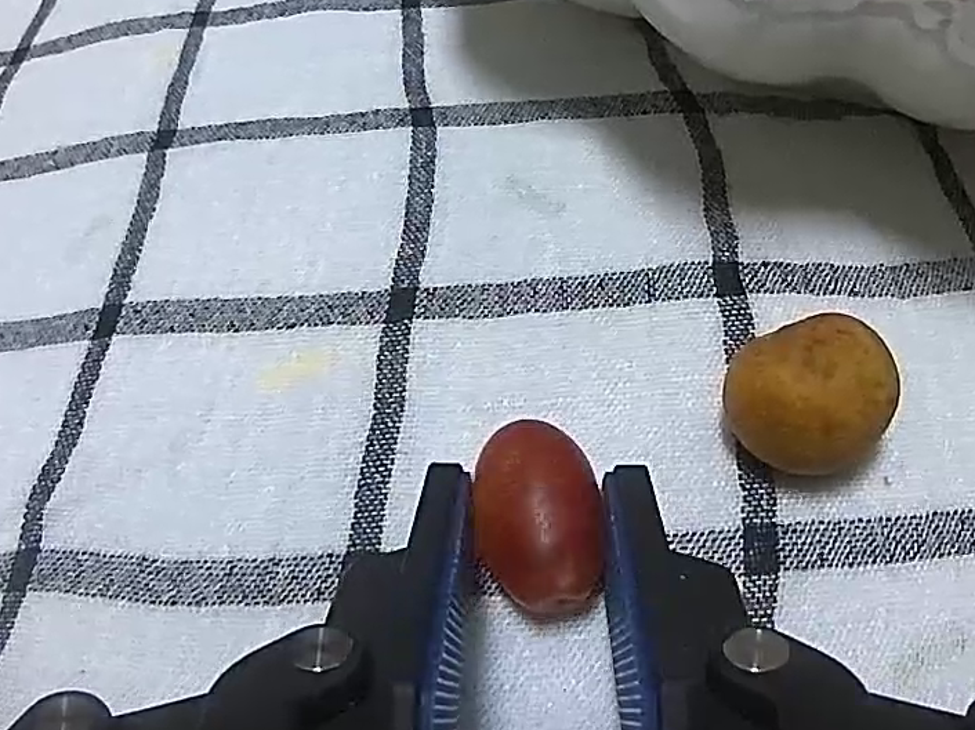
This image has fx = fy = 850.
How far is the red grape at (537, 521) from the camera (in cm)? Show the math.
Real size ≈ 2.9 cm
Opposite edges: (537, 420), (537, 620)
Size in the image = 620 - 420 = 200 px
Distance from the camera = focal length × real size / size in the image = 850 × 2.9 / 200 = 12.3 cm
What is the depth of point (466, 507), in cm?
11.4
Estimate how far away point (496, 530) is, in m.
0.114
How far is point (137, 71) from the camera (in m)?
0.206
